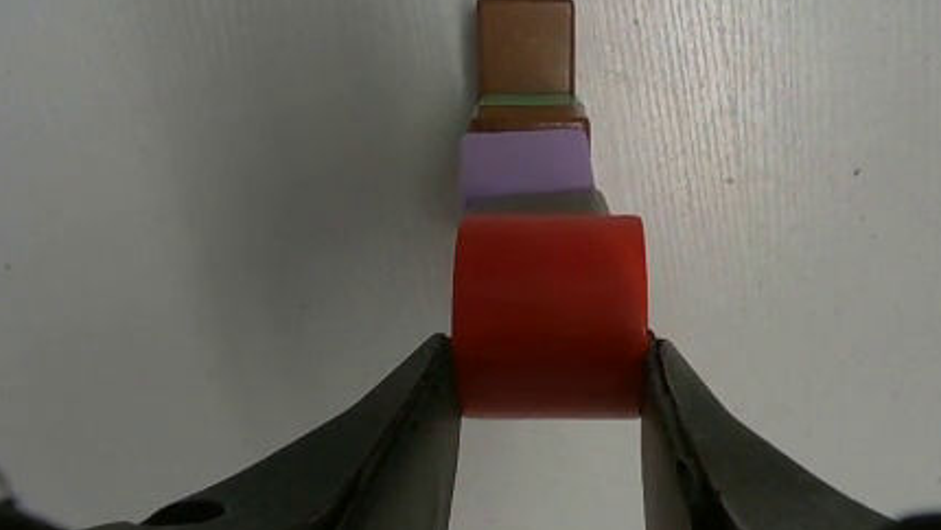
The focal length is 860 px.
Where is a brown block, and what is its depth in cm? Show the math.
Position in the image: (526, 49)
Edges: (475, 47), (574, 47)
Apparent size = 574 - 475 = 99 px
Real size ≈ 3.2 cm
Distance from the camera = focal length * real size / apparent size = 860 * 3.2 / 99 = 27.8 cm
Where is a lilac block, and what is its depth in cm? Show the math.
Position in the image: (528, 174)
Edges: (462, 168), (588, 156)
Apparent size = sqrt((588 - 462)^2 + (168 - 156)^2) = 127 px
Real size ≈ 3.0 cm
Distance from the camera = focal length * real size / apparent size = 860 * 3.0 / 127 = 20.3 cm
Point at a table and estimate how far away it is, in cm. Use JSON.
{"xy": [939, 49], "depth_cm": 29.9}
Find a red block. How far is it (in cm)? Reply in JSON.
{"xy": [550, 314], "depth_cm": 13.8}
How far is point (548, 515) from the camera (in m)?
0.34
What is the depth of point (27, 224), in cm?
29.3
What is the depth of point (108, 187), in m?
0.29
